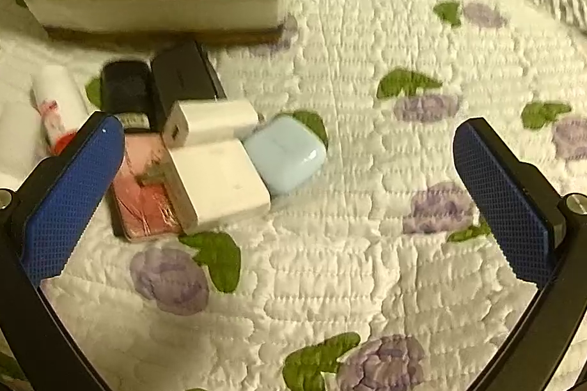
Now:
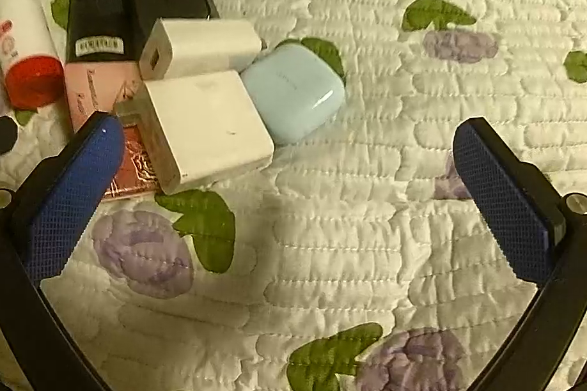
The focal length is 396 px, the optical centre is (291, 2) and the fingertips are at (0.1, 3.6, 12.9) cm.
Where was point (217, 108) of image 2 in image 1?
[225, 169]
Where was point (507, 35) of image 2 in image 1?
[469, 95]
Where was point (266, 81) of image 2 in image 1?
[263, 146]
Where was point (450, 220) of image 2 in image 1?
[415, 250]
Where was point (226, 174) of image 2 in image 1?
[234, 219]
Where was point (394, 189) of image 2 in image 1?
[369, 227]
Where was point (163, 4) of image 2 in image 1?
[179, 88]
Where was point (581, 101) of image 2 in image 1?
[535, 146]
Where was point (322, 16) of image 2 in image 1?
[309, 91]
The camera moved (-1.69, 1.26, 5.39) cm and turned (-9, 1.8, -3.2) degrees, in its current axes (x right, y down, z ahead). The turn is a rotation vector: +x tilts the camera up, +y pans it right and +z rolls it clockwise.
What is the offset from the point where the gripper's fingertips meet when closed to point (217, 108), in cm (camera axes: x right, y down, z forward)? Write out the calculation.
Same point in image 1: (225, 169)
Lens distortion: too large to triangulate
Depth ≈ 17.1 cm
Right of the camera ≈ -3.3 cm
Down from the camera ≈ 4.8 cm
Offset = (right, down, depth) - fingertips = (-3.3, 4.8, 17.1) - (0.1, 3.6, 12.9) = (-3.4, 1.2, 4.2) cm
Between the fingers? no
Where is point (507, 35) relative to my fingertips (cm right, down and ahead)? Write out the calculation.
Same point in image 1: (469, 95)
Lens distortion: too large to triangulate
Depth ≈ 22.5 cm
Right of the camera ≈ 13.8 cm
Down from the camera ≈ 2.1 cm
Offset = (right, down, depth) - fingertips = (13.8, 2.1, 22.5) - (0.1, 3.6, 12.9) = (13.7, -1.5, 9.6) cm
Between the fingers? no
